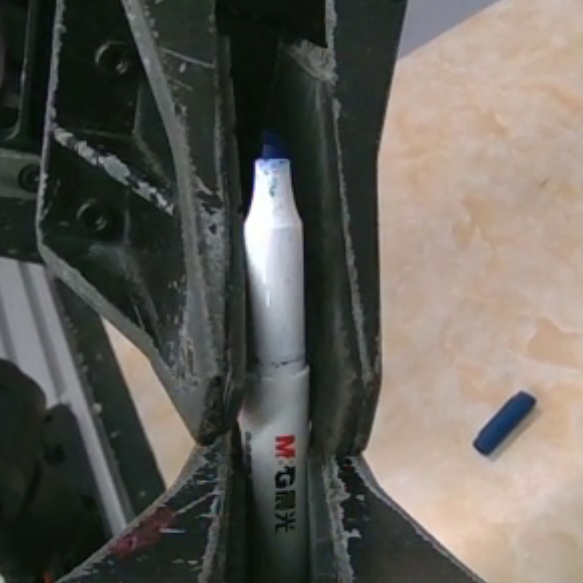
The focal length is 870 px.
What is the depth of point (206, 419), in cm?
12.0
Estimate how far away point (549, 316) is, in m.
0.52
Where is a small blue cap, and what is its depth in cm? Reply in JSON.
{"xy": [521, 405], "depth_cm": 48.2}
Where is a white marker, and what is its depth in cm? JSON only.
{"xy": [278, 391], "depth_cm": 12.1}
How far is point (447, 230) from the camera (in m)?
0.59
